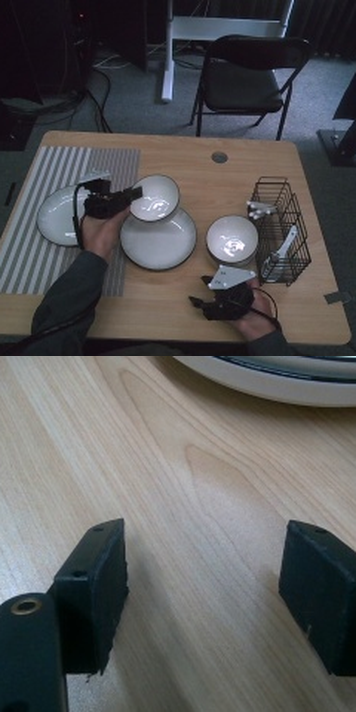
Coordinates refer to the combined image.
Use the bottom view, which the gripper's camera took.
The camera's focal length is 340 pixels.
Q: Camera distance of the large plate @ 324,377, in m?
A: 0.111
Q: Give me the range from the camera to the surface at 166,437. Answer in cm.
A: 14.1
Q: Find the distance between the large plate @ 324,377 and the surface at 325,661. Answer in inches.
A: 3.5
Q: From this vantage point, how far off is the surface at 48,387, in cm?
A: 15.6
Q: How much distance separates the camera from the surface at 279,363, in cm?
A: 10.9
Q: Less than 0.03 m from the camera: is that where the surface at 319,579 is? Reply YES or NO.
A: NO
